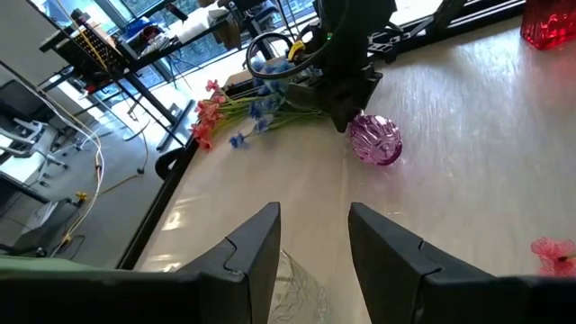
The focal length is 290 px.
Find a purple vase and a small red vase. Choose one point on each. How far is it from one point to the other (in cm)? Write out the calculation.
Purple vase: at (374, 133), depth ~ 35.1 cm
Small red vase: at (549, 22), depth ~ 36.4 cm
Difference in the image plane ~ 26.5 cm
Depth difference = 36.4 - 35.1 = 1.3 cm
Total distance = sqrt(difference in the image plane**2 + depth difference**2) = sqrt(26.5**2 + 1.3**2) = 26.5 cm
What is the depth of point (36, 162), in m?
3.675
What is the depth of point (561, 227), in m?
0.246
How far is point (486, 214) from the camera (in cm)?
28.1
